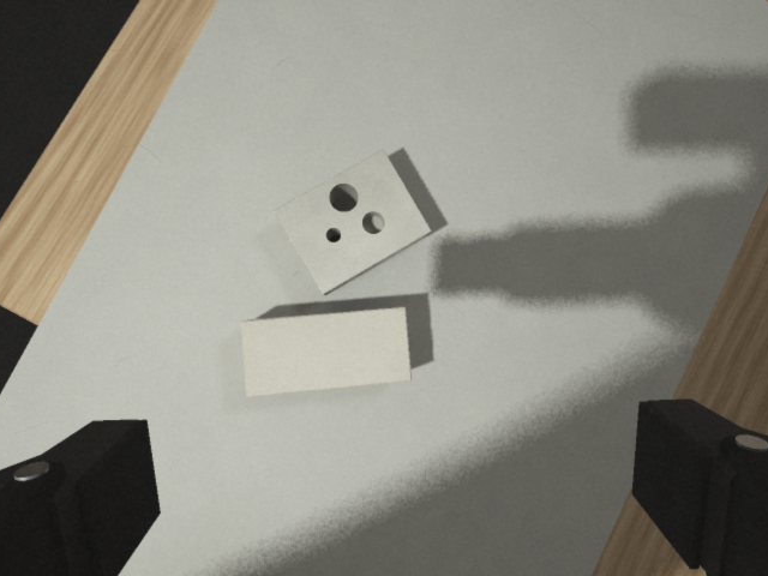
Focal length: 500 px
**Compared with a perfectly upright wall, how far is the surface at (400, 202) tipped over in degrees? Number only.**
90

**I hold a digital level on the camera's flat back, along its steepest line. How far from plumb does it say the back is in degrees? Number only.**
86

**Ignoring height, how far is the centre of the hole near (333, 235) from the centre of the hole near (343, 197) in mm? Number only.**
25

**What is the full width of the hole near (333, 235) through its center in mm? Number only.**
9

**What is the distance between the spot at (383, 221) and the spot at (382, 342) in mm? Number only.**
79

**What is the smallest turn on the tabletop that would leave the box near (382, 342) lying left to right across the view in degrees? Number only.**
5

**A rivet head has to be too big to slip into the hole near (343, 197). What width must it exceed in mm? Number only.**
18

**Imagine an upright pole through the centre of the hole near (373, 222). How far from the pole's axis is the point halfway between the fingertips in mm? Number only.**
83

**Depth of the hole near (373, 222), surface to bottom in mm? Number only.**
16

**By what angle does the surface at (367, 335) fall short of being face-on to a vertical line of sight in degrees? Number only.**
0

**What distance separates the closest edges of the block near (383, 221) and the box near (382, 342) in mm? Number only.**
12

